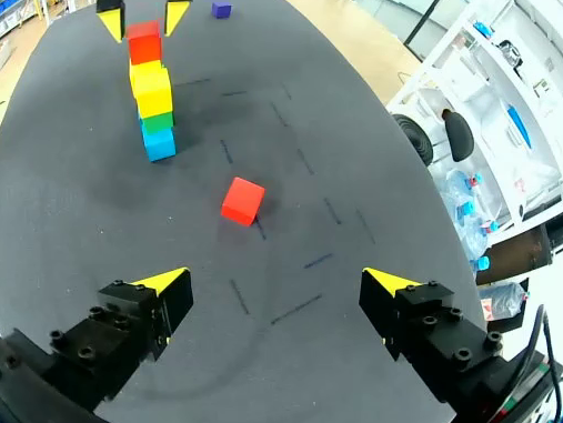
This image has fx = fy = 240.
The loose red cube at 242,202 lies at roughly 203 mm from the camera.
The 3D distance between the loose red cube at 242,202 and the spot at pixel 298,278 comes to 91 mm.
In this image, the depth of the spot at pixel 153,270 is roughly 188 mm.
The spot at pixel 224,384 and the spot at pixel 373,161 are 321 mm apart.
Seen from the camera, the spot at pixel 373,161 lies at a depth of 303 mm.
From where the picture was taken, the spot at pixel 298,278 is about 223 mm away.
